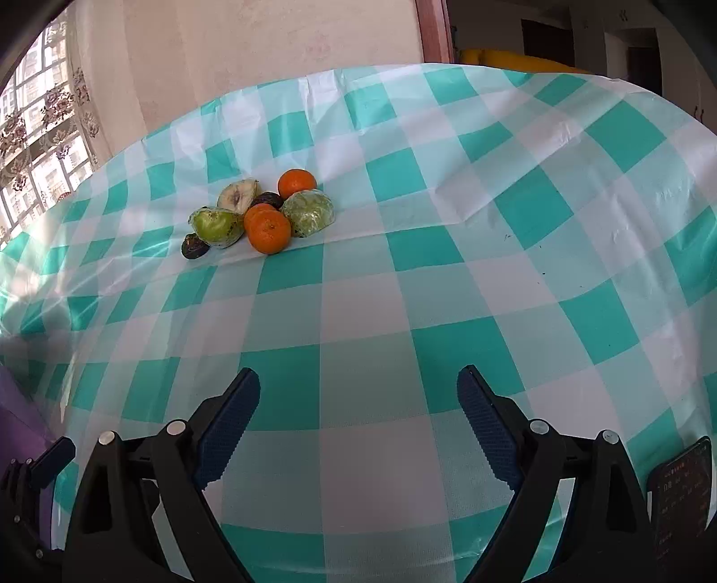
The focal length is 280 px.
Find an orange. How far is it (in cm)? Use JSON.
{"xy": [268, 229], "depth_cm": 23.4}
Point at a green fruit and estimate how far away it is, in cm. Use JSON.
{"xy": [218, 227], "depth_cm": 25.0}
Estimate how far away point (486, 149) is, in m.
0.236
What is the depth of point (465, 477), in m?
0.104
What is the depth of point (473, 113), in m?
0.261
